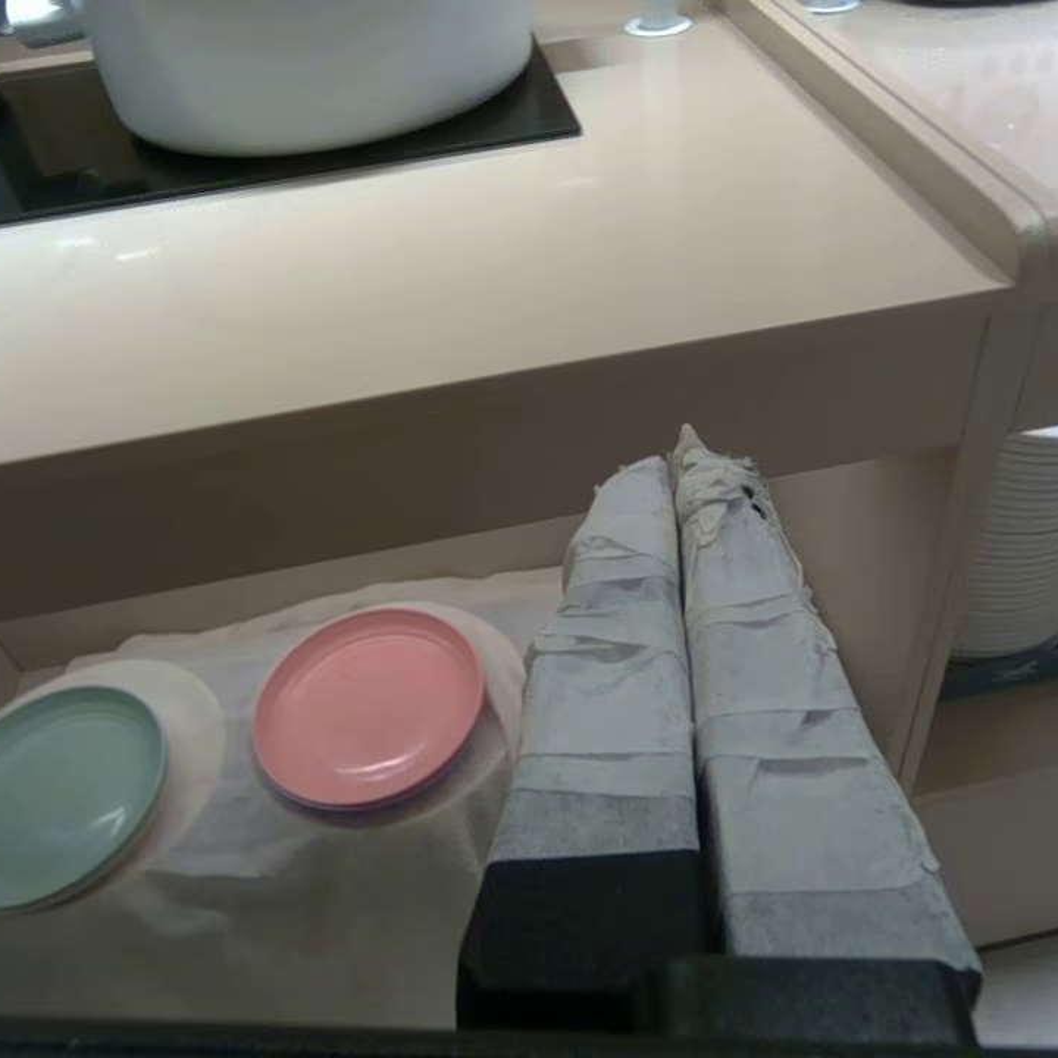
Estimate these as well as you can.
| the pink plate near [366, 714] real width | 19cm |
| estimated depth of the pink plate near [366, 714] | 80cm |
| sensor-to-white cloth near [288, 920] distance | 73cm |
